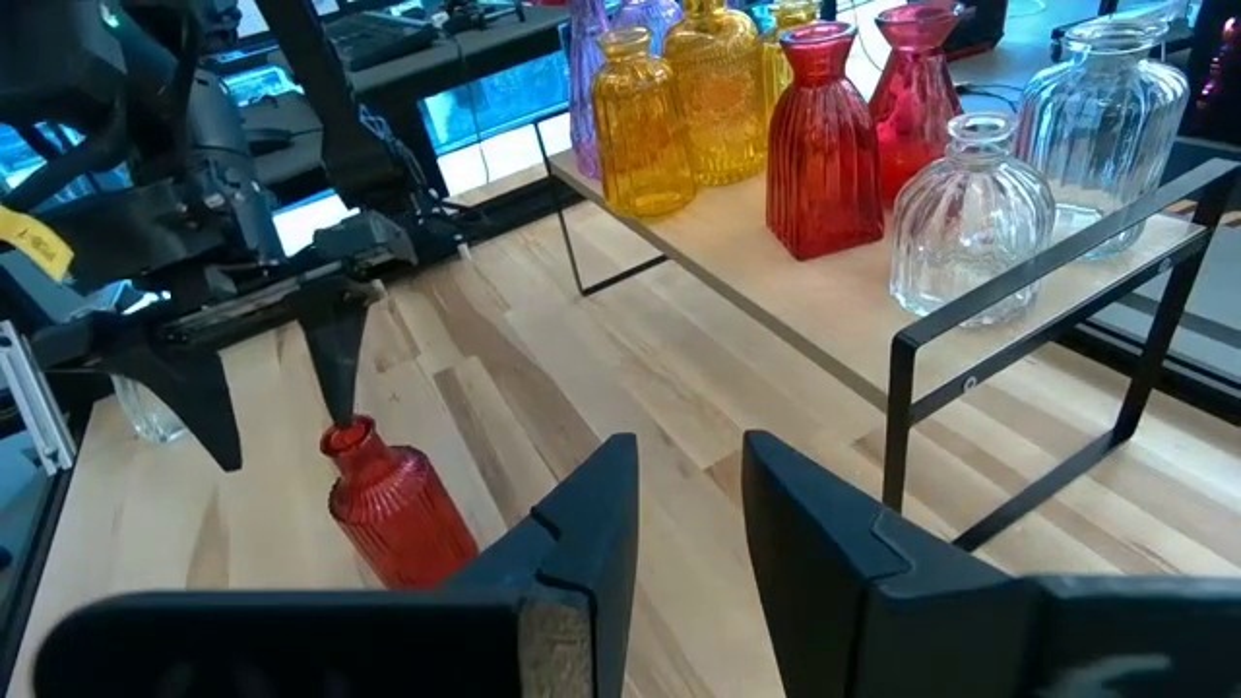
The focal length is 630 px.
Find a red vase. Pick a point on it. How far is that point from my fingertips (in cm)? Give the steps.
Where the fingertips would meet: pixel (692, 459), depth ≈ 10.9 cm
Red vase: pixel (825, 210), depth ≈ 33.7 cm
Forward = object depth - fingertip depth = 33.7 - 10.9 = 22.8 cm
Right of the fingertips ≈ 9.3 cm
Down from the fingertips ≈ -9.4 cm
Straight-line distance = sqrt(forward^2 + right^2 + down^2) = sqrt(22.8^2 + 9.3^2 + (-9.4)^2) = 26.4 cm
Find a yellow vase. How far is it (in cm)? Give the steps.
Location: (640, 125)
Edge pixels: (597, 129), (679, 115)
Size in pixels = sqrt((679 - 597)^2 + (129 - 115)^2) = 83 px
True size ≈ 5.3 cm
Distance from the camera = focal length * true size / size in pixels = 630 * 5.3 / 83 = 40.2 cm
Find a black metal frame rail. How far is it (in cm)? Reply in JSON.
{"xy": [902, 408], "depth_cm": 25.1}
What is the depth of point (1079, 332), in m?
0.456
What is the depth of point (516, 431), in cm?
50.4
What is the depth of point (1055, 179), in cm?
28.2
